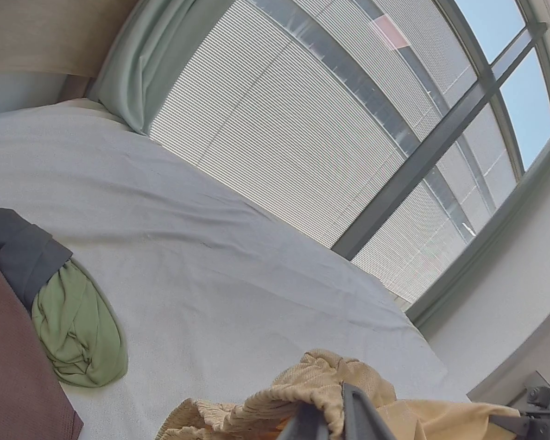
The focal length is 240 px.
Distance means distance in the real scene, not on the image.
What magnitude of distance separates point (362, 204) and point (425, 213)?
18.80 inches

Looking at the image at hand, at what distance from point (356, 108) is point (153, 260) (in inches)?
48.23

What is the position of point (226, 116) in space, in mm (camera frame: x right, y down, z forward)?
(-232, -479, 1107)

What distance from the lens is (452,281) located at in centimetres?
157.7

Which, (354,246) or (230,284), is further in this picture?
(354,246)

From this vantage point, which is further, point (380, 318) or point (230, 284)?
point (380, 318)

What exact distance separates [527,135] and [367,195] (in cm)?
170.5

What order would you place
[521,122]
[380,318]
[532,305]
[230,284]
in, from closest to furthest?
[230,284] → [380,318] → [532,305] → [521,122]

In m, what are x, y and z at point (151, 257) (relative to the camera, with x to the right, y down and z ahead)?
(-0.224, 0.060, 0.417)

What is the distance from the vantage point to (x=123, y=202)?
0.496 meters

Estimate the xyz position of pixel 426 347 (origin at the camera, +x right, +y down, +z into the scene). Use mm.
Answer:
(757, 637, 940)

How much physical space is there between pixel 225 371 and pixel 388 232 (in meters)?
1.432

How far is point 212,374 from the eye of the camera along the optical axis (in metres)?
0.288

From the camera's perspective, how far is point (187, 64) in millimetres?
966

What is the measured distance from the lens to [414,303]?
1.722 m

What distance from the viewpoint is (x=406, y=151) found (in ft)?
4.547

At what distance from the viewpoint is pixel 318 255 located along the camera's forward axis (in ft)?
3.664

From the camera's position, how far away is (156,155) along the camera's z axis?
0.867 meters

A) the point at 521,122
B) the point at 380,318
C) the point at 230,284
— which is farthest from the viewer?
the point at 521,122

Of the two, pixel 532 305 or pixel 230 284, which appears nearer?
pixel 230 284

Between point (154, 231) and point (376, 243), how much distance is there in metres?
1.358

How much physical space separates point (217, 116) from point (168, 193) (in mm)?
576

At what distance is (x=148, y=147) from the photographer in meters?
0.893
